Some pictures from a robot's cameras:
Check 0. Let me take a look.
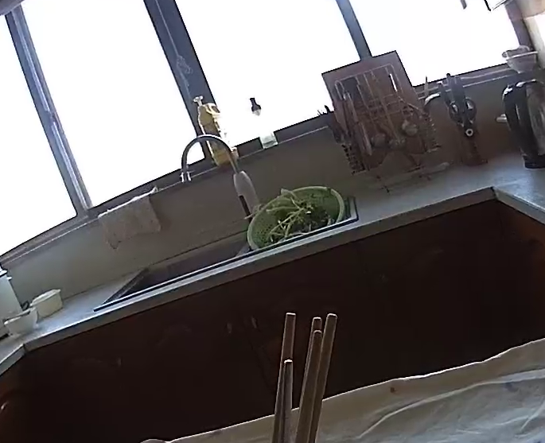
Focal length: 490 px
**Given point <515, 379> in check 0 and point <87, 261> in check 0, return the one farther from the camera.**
Point <87, 261> in check 0.

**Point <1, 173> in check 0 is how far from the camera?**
2.08 m.

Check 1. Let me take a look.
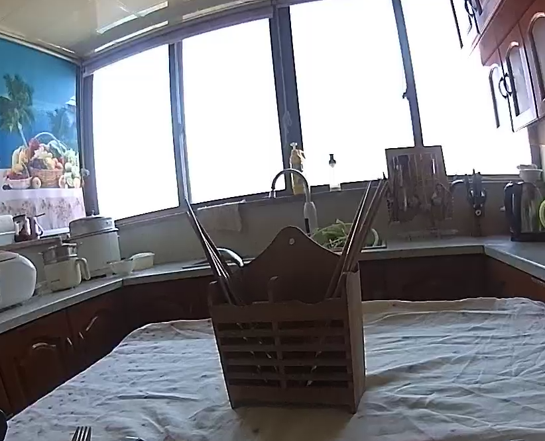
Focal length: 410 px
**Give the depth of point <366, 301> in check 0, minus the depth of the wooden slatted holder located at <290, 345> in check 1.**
0.82 m.

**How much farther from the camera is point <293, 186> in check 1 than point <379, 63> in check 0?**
0.43 m.

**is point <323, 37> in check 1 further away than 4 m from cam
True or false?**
False.

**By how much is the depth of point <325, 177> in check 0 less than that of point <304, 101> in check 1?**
0.52 m.

